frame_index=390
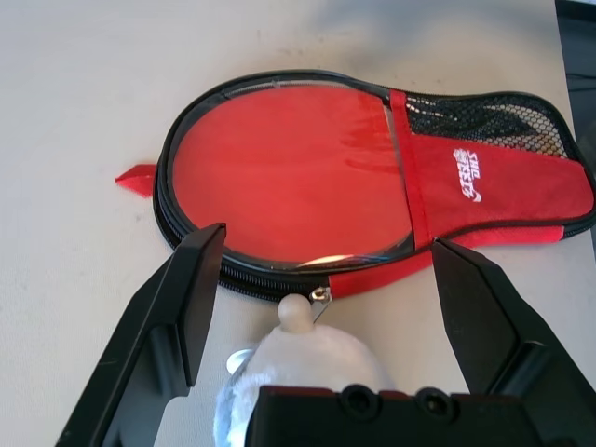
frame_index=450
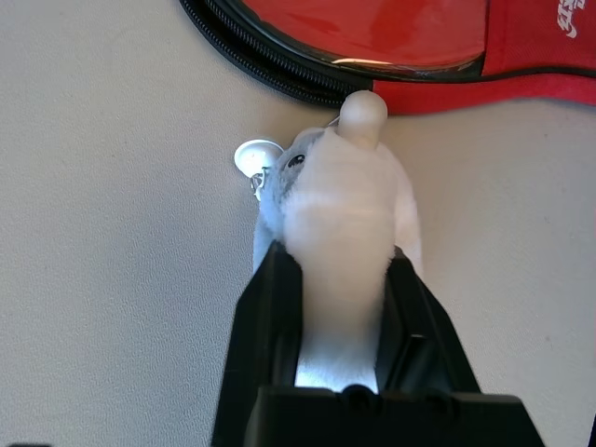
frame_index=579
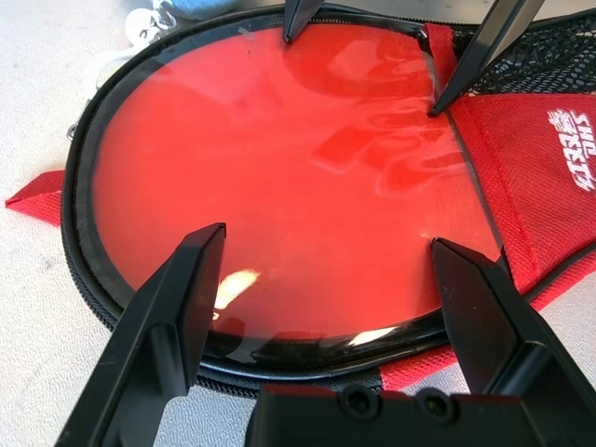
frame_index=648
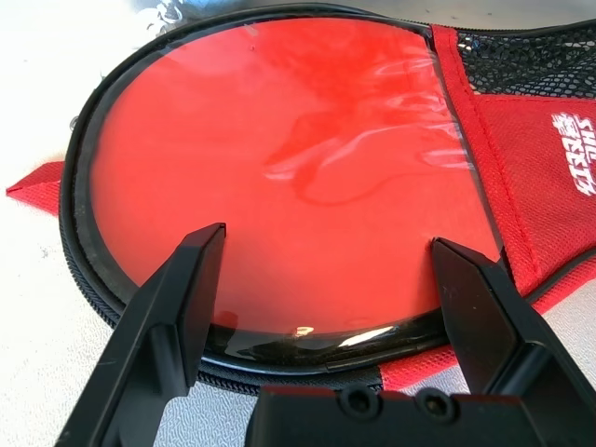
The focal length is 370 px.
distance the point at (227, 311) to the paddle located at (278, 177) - 0.053 m
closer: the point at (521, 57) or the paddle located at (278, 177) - The paddle located at (278, 177)
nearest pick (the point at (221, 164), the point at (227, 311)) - The point at (227, 311)
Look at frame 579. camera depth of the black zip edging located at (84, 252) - 0.123 m
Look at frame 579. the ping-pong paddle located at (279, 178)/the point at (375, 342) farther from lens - The ping-pong paddle located at (279, 178)
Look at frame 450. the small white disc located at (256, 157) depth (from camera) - 0.147 m
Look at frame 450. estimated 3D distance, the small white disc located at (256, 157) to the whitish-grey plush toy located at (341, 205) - 0.054 m
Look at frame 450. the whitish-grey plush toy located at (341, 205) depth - 0.107 m
